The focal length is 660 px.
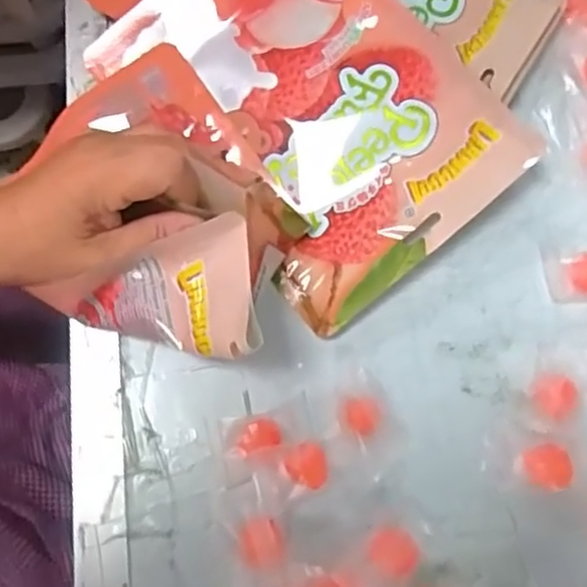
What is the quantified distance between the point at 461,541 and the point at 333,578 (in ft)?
0.217

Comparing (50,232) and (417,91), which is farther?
(417,91)

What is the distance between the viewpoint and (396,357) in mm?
338

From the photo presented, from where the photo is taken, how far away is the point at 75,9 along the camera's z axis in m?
0.392

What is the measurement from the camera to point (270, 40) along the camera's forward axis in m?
0.368

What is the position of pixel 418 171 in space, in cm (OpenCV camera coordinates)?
(6.7, -6.5, 35.0)

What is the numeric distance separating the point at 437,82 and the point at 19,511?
32.1 centimetres

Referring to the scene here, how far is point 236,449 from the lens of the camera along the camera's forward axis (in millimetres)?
317

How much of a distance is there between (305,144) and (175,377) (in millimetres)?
143

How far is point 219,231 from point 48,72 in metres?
0.292

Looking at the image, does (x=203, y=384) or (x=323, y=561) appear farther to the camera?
(x=203, y=384)

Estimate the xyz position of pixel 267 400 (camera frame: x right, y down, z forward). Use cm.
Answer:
(-1.3, 5.3, 33.5)

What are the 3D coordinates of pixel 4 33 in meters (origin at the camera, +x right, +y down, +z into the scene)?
(-0.198, -0.179, 0.443)

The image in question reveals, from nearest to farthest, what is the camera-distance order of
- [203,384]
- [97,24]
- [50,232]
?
[50,232] < [203,384] < [97,24]

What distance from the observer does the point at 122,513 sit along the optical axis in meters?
0.318

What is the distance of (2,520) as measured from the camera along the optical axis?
1.134 ft

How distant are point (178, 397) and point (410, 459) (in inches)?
4.64

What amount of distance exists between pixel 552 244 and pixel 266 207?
0.540 ft

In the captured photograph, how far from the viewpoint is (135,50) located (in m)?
0.374

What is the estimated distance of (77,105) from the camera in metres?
0.372

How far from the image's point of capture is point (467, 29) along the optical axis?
14.59 inches

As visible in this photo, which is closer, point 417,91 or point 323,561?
point 323,561

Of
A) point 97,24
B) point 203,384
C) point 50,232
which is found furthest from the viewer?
point 97,24
